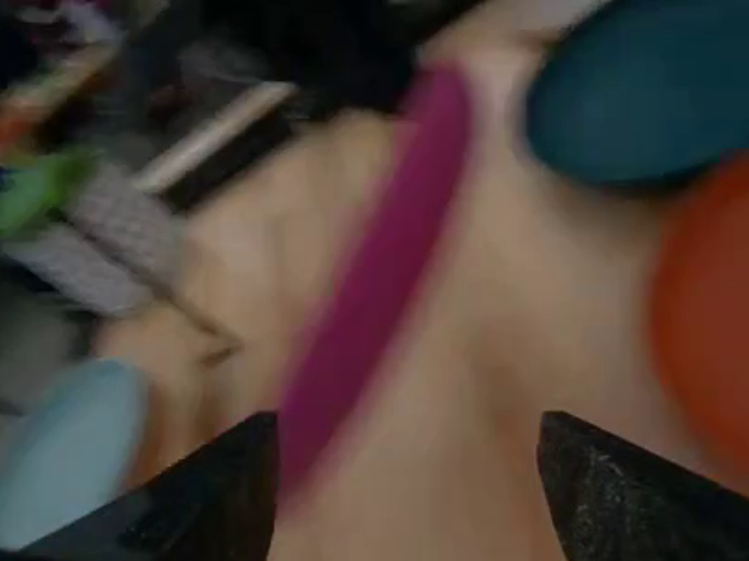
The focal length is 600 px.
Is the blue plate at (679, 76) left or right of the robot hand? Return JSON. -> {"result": "right"}
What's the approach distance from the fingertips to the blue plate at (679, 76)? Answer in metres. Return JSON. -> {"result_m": 0.313}
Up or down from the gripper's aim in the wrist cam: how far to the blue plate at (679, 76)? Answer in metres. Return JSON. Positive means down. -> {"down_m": -0.083}
